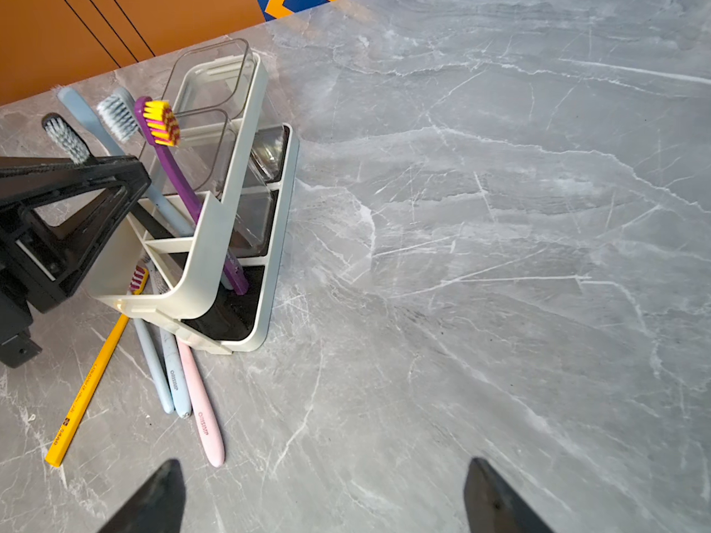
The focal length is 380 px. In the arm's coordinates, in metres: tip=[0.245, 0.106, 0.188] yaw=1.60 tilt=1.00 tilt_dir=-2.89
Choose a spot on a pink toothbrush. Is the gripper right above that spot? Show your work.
Pink toothbrush: at (202, 408)
Spot straight below the gripper: (412, 484)
Offset right in the picture ≈ -0.161 m
Offset up in the picture ≈ 0.049 m
Picture right, in the arm's axes = (cos(yaw), sin(yaw)) = (cos(1.60), sin(1.60)) = (-0.029, 1.000)
Picture up, in the arm's axes = (-sin(yaw), cos(yaw)) = (-1.000, -0.029)
Move = offset right × picture right + offset up × picture up = -0.161 × (-0.029, 1.000) + 0.049 × (-1.000, -0.029) = (-0.044, -0.162) m
Target = tip + move = (0.245, 0.106) + (-0.044, -0.162) = (0.201, -0.056) m
Distance to move = √((-0.044)² + (-0.162)²) = 0.168 m
Lined up (within 0.02 m)? 0.168 ≥ 0.02, so no
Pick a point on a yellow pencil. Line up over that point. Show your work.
Yellow pencil: at (90, 379)
Spot straight below the gripper: (412, 484)
Offset right in the picture ≈ -0.292 m
Offset up in the picture ≈ 0.078 m
Picture right, in the arm's axes = (cos(yaw), sin(yaw)) = (cos(1.60), sin(1.60)) = (-0.029, 1.000)
Picture up, in the arm's axes = (-sin(yaw), cos(yaw)) = (-1.000, -0.029)
Move = offset right × picture right + offset up × picture up = -0.292 × (-0.029, 1.000) + 0.078 × (-1.000, -0.029) = (-0.070, -0.294) m
Target = tip + move = (0.245, 0.106) + (-0.070, -0.294) = (0.175, -0.188) m
Distance to move = √((-0.070)² + (-0.294)²) = 0.302 m
Lined up before the move (within 0.02 m)? 0.302 ≥ 0.02, so no
